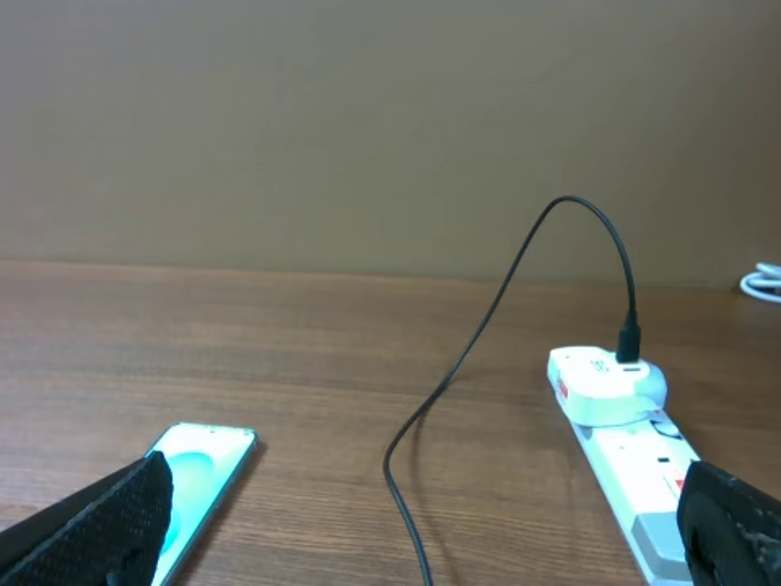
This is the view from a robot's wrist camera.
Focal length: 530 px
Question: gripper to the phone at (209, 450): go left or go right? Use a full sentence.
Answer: Relative to the end effector, the phone at (209, 450) falls on the left.

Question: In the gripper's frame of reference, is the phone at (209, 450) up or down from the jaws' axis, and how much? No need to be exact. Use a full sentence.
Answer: In the end effector's frame, the vertical correction needed to align with the phone at (209, 450) is 7 inches down.

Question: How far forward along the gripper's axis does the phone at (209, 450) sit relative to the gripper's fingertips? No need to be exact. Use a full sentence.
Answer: Measured along the approach axis, the fingertips are short of the phone at (209, 450) by 8 inches.

